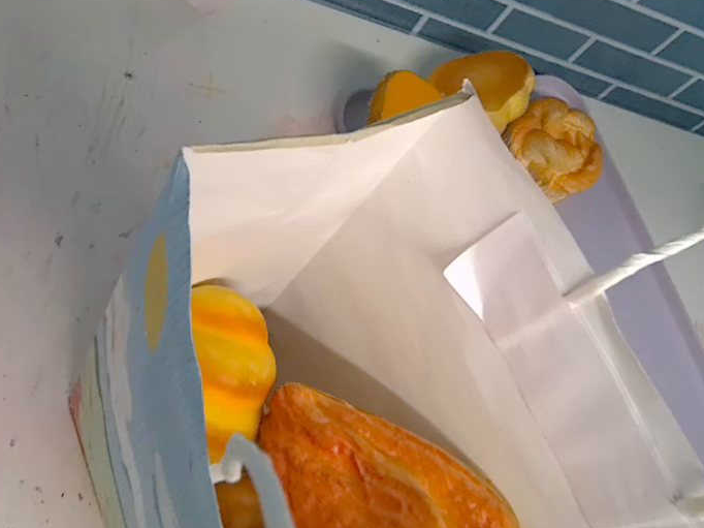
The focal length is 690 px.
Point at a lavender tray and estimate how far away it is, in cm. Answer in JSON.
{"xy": [676, 344], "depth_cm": 61.2}
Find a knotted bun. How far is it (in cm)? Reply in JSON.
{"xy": [561, 146], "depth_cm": 58.0}
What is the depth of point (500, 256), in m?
0.238
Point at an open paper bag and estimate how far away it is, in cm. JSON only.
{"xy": [397, 259], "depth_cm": 27.3}
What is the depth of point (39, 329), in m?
0.418
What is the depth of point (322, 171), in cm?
24.2
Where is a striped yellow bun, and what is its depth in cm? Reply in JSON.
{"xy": [232, 360], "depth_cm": 28.5}
